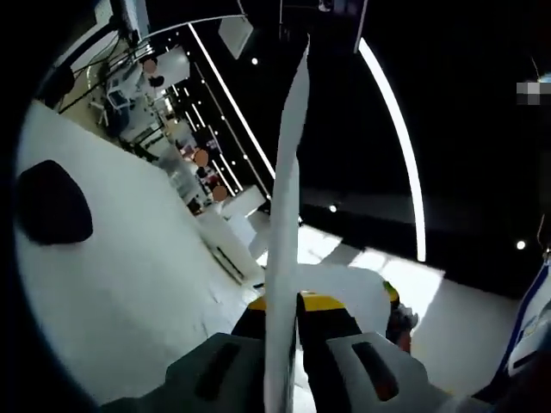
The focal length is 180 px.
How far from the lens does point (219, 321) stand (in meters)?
0.276

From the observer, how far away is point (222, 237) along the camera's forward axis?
0.818 m

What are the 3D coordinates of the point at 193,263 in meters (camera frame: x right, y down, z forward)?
(-0.248, 0.143, 0.401)

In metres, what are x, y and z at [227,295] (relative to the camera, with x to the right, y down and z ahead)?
(-0.187, 0.263, 0.475)

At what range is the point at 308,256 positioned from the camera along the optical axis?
4074 millimetres

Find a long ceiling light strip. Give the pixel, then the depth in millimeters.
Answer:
(402,136), 1399 millimeters

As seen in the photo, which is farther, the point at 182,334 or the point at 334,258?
the point at 334,258

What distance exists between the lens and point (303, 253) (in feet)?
14.056

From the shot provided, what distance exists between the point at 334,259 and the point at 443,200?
2458 millimetres

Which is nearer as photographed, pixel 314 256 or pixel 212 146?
pixel 212 146

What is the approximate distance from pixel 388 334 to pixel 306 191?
4023 mm

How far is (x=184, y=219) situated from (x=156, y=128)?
10.242 feet

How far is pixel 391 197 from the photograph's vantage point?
2.466 metres

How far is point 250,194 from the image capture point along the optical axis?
6028 millimetres

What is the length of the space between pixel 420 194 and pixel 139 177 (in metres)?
2.184

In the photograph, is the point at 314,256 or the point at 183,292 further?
the point at 314,256

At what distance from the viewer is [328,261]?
11.904ft

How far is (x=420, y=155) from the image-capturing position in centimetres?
166.7

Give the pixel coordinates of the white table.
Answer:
[138, 284]
